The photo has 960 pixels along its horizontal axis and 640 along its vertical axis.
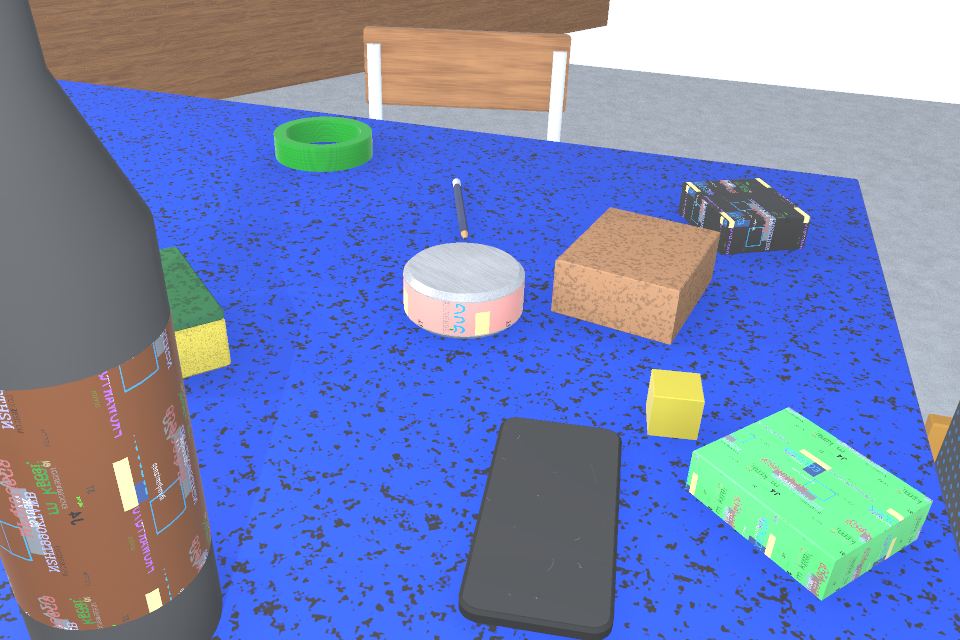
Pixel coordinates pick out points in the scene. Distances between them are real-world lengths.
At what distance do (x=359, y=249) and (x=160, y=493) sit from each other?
39.7cm

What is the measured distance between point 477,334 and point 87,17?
361.8 cm

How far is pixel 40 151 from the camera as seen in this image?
244 millimetres

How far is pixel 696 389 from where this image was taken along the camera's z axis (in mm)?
483

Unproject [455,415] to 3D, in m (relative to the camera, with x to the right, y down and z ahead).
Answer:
(-0.015, 0.057, 0.501)

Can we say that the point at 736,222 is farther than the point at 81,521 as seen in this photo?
Yes

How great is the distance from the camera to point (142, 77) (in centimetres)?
378.8

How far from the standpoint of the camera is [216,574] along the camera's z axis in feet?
1.200

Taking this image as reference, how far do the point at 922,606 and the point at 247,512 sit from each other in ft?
1.067

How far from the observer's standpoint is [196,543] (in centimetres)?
33.6

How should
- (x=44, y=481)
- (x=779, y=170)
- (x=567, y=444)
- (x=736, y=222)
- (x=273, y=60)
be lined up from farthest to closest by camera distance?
1. (x=273, y=60)
2. (x=779, y=170)
3. (x=736, y=222)
4. (x=567, y=444)
5. (x=44, y=481)

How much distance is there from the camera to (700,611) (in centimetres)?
38.3

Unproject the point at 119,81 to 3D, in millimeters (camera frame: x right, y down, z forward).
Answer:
(-1588, -1051, 3727)

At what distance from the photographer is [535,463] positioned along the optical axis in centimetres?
45.4

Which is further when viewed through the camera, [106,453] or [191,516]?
[191,516]

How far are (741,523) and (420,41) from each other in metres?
1.477

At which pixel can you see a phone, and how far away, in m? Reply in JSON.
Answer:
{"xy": [547, 531], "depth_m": 0.411}

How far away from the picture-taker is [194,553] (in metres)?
0.336
